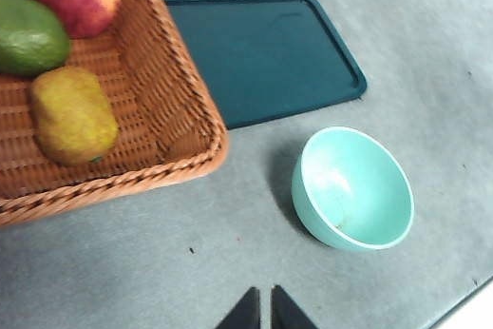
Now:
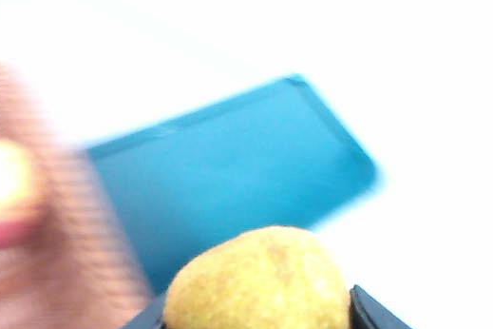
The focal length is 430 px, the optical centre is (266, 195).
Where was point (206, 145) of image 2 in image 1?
[228, 21]
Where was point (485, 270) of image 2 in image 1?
[421, 162]
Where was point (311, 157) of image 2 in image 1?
[306, 54]
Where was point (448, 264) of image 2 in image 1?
[396, 152]
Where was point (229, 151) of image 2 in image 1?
[245, 31]
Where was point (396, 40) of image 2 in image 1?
out of view
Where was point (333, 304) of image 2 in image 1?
moved
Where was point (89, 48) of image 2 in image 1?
out of view
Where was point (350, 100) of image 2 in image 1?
[338, 25]
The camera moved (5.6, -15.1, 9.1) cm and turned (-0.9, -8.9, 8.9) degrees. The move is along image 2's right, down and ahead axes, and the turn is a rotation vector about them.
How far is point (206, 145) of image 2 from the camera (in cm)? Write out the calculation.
Match in image 1: (228, 21)
Lens distortion: small
Without the rotation = (228, 21) rotated by (0.9, 8.9, -8.9) degrees = (268, 17)
Shift in y = 17 - 145 = -128 px
Pixels from centre = 17 - 195 = -178 px
Depth = (focal length * move down - pixels from centre * move ahead) / shift = (430 * (-15.1) - (-178) * 9.1) / (-128) = (-6493 - (-1619.8)) / (-128) = -4873.2 / (-128) = 38.1 cm
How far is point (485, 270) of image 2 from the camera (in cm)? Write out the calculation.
Match in image 1: (421, 162)
Lens distortion: small
Without the rotation = (421, 162) rotated by (0.9, 8.9, -8.9) degrees = (493, 122)
Shift in y = 122 - 270 = -148 px
Pixels from centre = 122 - 195 = -73 px
Depth = (focal length * move down - pixels from centre * move ahead) / shift = (430 * (-15.1) - (-73) * 9.1) / (-148) = (-6493 - (-664.3)) / (-148) = -5828.7 / (-148) = 39.4 cm
